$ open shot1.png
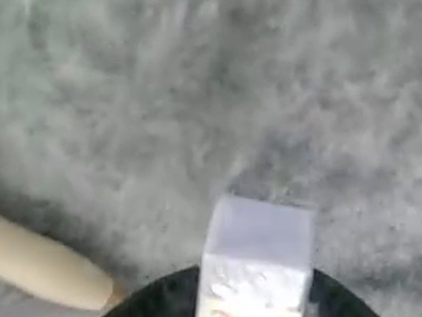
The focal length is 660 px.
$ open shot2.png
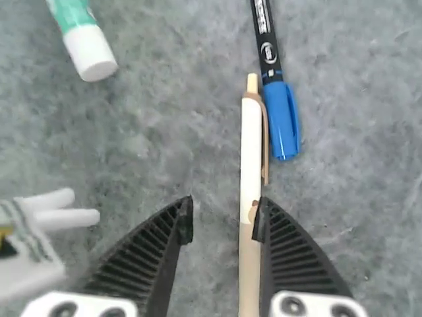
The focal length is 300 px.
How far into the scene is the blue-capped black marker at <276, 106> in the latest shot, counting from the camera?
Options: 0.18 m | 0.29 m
0.18 m
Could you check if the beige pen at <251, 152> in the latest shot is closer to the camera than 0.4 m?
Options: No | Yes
Yes
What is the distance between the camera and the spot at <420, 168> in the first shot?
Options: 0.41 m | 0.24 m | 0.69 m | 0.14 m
0.14 m
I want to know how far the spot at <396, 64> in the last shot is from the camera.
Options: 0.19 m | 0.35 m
0.19 m
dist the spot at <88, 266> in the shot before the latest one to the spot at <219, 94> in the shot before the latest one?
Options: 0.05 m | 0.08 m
0.05 m
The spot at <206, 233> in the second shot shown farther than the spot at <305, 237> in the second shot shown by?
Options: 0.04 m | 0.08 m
0.08 m
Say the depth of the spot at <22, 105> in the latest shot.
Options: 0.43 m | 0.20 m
0.20 m
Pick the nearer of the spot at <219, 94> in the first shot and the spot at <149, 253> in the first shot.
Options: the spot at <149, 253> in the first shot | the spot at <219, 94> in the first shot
the spot at <219, 94> in the first shot
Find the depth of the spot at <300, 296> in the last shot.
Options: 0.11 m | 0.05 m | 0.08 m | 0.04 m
0.08 m
